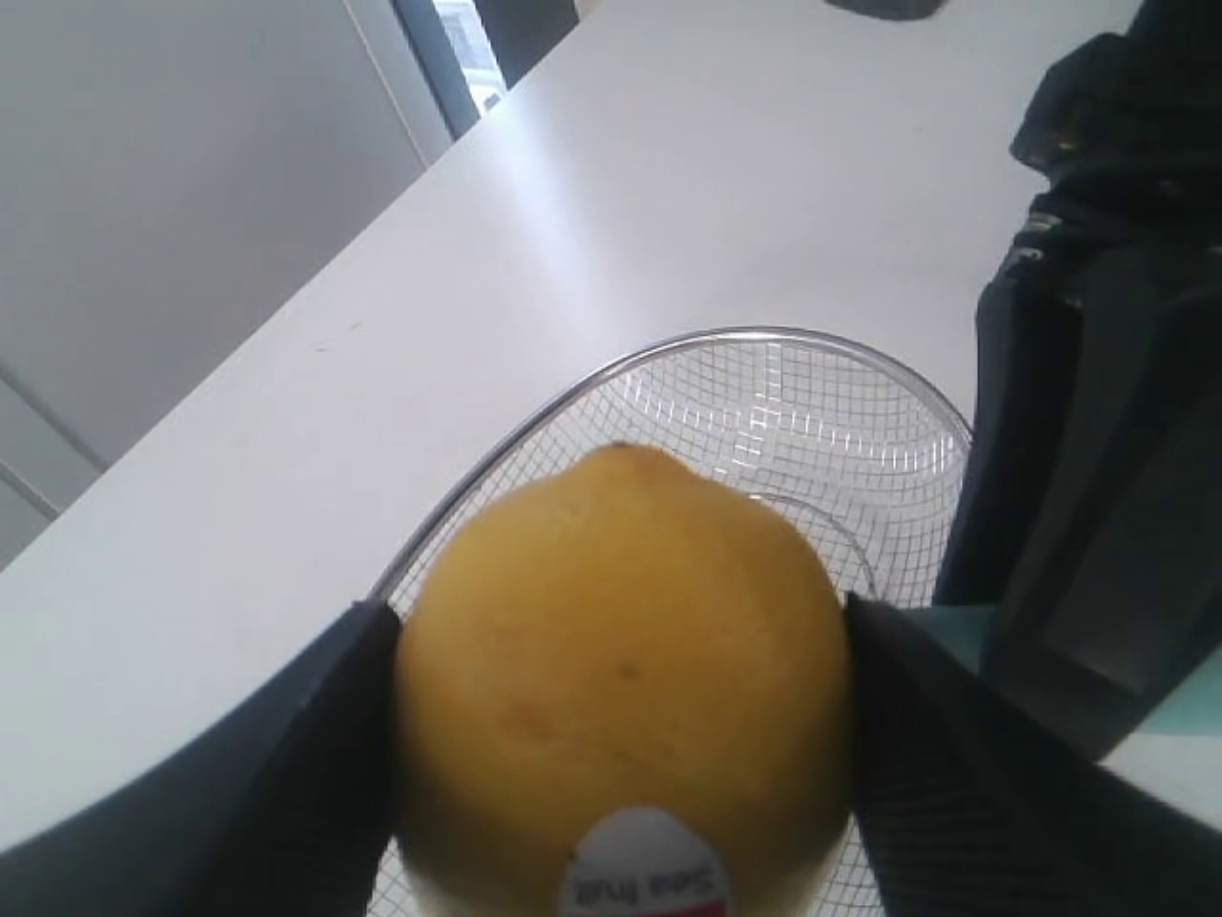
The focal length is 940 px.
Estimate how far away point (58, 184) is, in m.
0.803
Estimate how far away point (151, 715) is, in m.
0.424
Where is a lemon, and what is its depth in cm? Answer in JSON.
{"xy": [625, 679], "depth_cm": 8.6}
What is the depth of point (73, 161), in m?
0.807
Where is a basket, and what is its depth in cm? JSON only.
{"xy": [808, 421], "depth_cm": 37.7}
